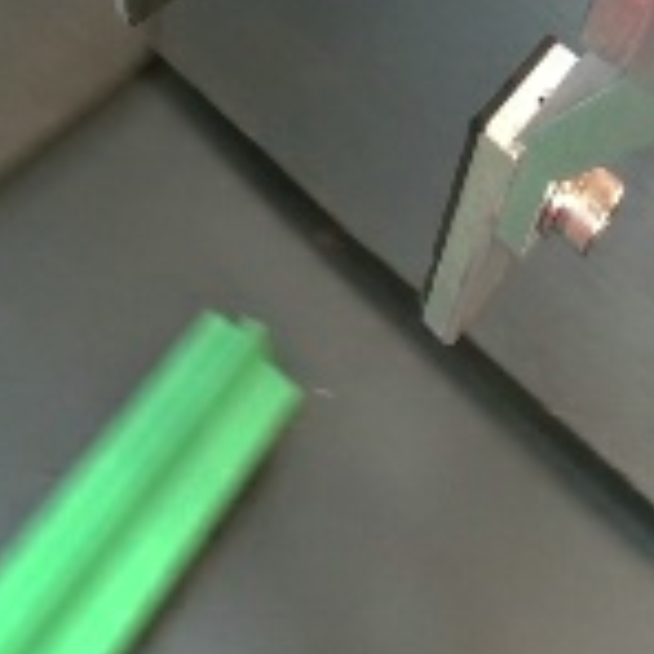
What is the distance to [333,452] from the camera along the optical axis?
0.744ft

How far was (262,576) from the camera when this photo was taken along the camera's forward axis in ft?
0.677

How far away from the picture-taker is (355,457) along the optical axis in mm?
228

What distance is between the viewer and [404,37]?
24.7 centimetres

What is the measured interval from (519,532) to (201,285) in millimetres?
122

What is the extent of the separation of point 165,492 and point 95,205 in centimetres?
10.8

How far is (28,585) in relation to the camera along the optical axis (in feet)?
0.570

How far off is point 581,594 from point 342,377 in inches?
3.39

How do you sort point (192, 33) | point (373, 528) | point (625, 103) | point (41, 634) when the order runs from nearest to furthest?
point (625, 103), point (41, 634), point (373, 528), point (192, 33)

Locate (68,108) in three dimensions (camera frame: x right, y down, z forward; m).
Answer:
(-0.103, -0.066, 0.263)

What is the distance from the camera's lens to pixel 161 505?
186 mm

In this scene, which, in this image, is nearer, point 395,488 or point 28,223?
point 395,488

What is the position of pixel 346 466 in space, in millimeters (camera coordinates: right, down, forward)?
(6, 33, 226)

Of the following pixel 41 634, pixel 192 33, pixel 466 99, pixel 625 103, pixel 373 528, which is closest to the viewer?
pixel 625 103

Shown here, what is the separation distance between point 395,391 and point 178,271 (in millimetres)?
83

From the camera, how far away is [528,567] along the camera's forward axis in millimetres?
220

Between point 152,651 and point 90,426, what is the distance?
0.058m

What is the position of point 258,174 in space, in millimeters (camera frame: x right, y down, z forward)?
(-28, -46, 275)

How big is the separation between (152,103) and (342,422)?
13.3 centimetres

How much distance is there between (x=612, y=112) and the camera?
3.83 inches

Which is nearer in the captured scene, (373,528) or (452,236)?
(452,236)

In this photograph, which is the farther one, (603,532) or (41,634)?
(603,532)

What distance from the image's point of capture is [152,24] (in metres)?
0.287
